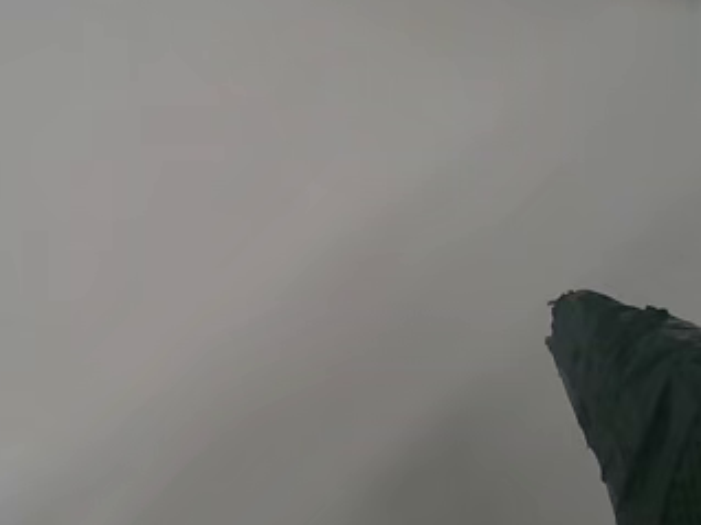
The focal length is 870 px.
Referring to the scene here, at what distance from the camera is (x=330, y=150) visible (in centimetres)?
19.4

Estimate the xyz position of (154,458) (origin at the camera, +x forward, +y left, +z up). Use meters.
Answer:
(0.157, 0.036, -0.036)

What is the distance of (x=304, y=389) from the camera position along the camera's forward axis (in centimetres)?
16.3

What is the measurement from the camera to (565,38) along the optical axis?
0.200 metres

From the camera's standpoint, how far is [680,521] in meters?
0.083

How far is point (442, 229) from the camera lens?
17.8cm

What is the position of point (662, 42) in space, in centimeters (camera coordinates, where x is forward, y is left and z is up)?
(19.7, -6.6, 4.7)

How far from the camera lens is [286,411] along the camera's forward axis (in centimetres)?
16.1

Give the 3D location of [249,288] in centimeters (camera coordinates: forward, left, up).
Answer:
(17.8, 2.1, -0.6)

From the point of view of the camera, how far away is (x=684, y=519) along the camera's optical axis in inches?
3.22

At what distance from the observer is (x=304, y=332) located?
0.170m

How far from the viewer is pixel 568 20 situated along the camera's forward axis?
20.2 centimetres
